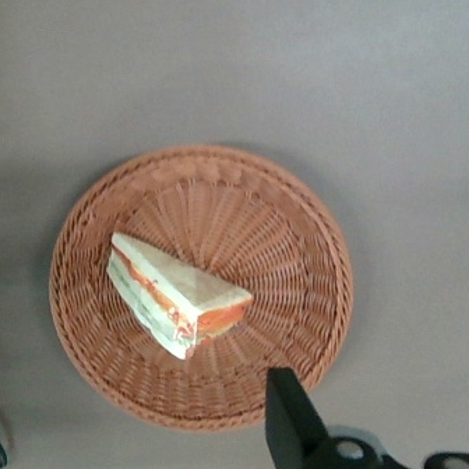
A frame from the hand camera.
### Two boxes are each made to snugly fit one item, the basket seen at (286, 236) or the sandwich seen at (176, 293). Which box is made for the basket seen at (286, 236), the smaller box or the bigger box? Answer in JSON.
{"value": "the bigger box"}

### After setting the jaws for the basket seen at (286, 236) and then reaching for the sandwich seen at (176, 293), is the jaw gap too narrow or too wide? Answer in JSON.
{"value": "too wide"}

